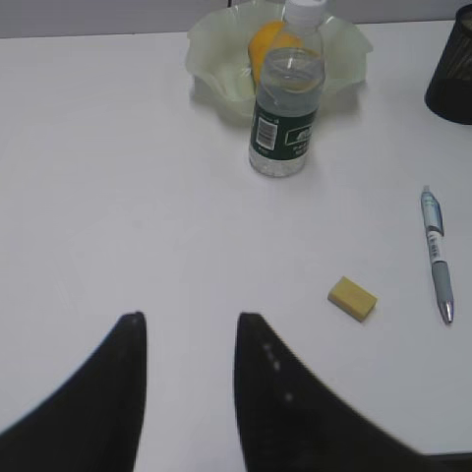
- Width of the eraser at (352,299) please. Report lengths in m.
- 0.023 m
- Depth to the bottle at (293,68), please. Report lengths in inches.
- 16.2 in
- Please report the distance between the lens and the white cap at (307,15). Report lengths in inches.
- 15.0 in
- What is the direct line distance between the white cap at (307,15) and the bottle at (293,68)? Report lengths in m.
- 0.044 m
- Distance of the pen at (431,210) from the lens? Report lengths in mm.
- 447 mm
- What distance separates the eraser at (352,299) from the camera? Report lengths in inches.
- 15.2 in
